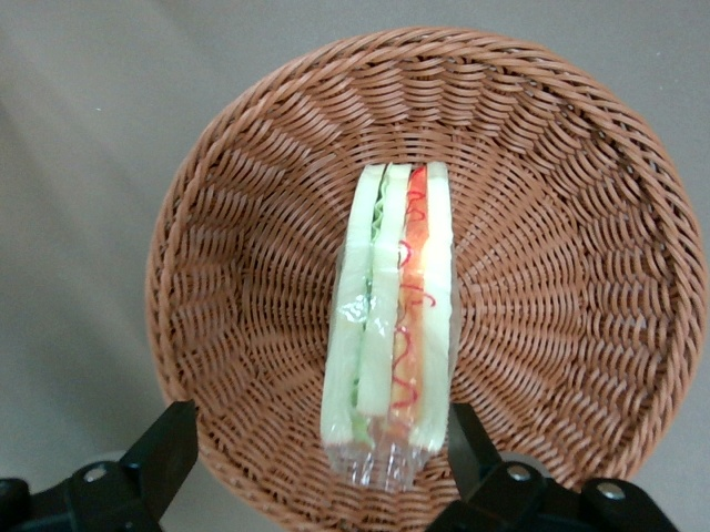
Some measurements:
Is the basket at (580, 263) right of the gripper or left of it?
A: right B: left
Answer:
A
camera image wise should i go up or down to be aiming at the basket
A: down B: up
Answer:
B
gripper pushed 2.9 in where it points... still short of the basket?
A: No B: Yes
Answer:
B
